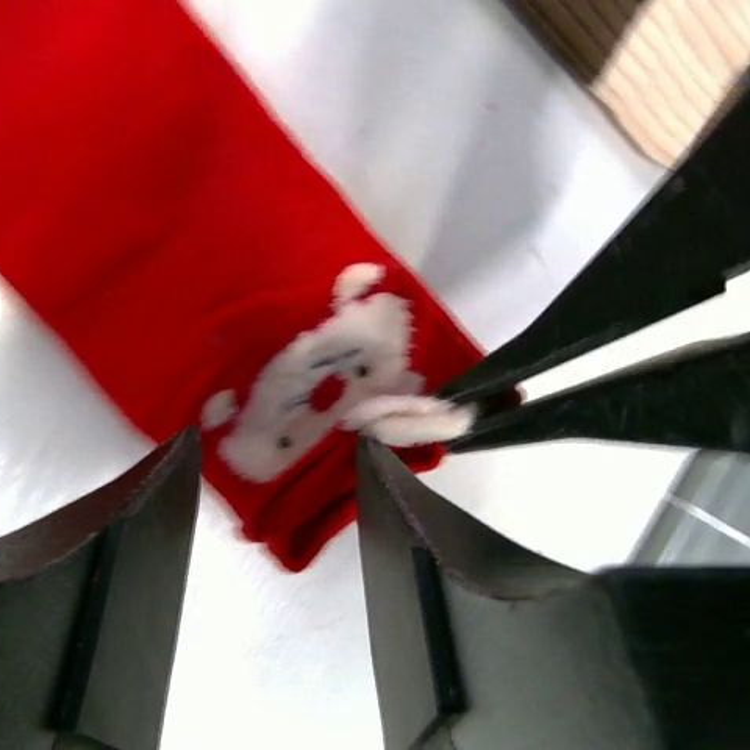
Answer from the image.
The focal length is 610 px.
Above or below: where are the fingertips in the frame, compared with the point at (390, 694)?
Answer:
above
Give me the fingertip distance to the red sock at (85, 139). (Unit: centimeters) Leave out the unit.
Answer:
9
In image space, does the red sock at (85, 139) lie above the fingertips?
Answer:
yes
